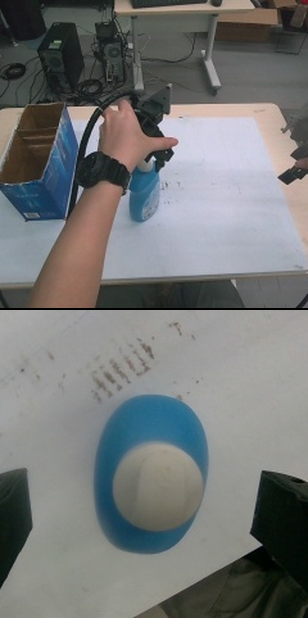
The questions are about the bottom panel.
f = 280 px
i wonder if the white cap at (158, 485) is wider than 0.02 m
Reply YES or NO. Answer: YES
